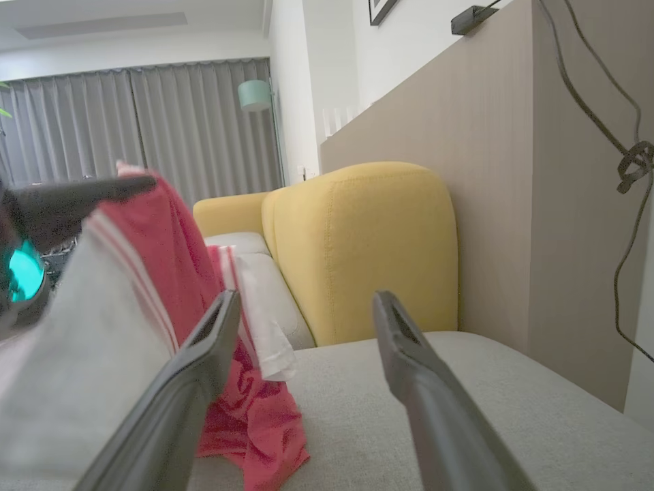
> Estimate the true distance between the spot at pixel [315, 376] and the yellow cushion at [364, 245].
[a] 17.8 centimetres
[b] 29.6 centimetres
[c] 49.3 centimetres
b
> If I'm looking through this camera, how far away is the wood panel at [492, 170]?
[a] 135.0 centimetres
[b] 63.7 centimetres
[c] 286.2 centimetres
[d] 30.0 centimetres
b
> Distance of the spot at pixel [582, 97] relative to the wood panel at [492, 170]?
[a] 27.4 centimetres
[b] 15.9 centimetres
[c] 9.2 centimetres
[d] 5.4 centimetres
b
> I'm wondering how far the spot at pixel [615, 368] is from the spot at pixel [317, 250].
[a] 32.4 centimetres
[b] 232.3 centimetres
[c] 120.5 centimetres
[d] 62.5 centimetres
d
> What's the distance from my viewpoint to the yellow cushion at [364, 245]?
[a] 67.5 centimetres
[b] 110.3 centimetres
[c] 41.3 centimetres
a
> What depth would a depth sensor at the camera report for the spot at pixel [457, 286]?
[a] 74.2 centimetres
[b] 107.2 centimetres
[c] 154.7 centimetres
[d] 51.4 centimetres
a
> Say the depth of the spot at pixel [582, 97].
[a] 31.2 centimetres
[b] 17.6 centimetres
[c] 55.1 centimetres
c
